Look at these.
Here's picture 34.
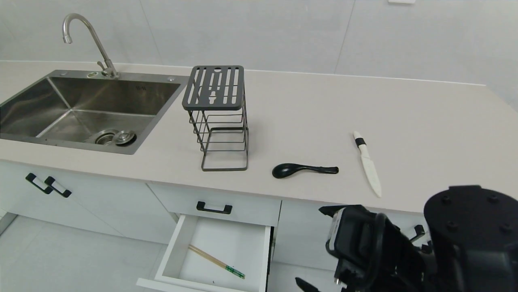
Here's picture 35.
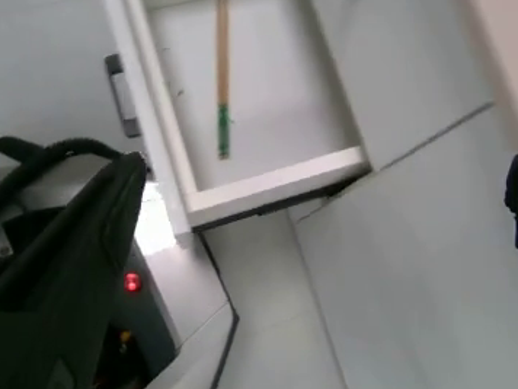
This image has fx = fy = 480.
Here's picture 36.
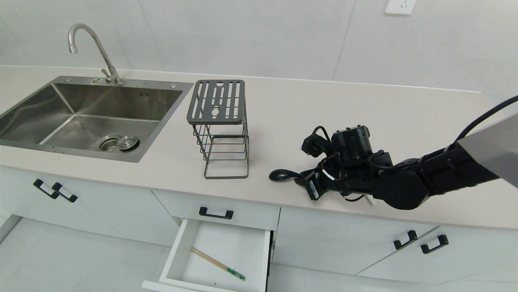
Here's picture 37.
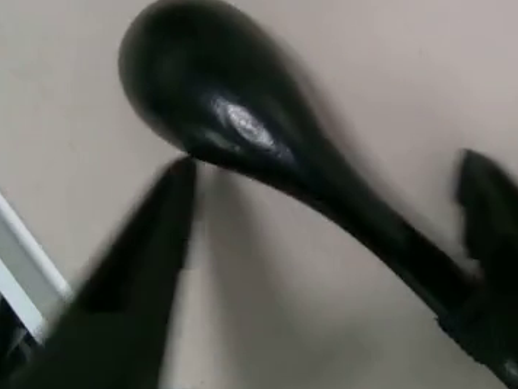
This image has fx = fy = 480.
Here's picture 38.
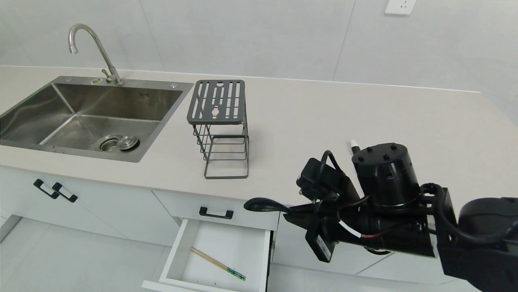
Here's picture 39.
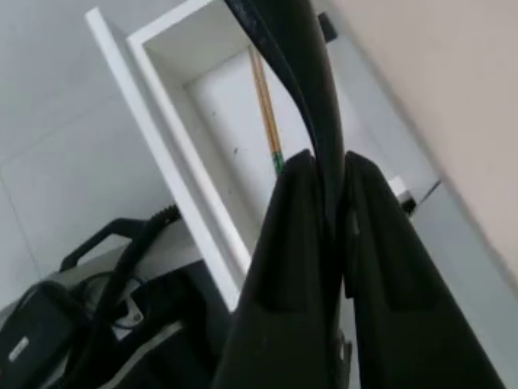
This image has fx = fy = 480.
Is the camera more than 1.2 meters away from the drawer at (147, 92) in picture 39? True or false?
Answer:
false
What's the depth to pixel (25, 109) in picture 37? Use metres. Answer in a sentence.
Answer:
Looking through the camera, pixel (25, 109) in picture 37 is about 0.147 meters away.
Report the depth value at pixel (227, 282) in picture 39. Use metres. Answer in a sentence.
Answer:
Relative to the camera, pixel (227, 282) in picture 39 sits at a depth of 0.481 meters.
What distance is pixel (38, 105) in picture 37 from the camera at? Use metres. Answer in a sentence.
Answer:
The distance from the camera to pixel (38, 105) in picture 37 is 0.146 meters.
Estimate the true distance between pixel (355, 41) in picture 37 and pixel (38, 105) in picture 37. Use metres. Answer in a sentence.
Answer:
Measured in 3D, the distance from pixel (355, 41) in picture 37 to pixel (38, 105) in picture 37 is 0.096 meters.
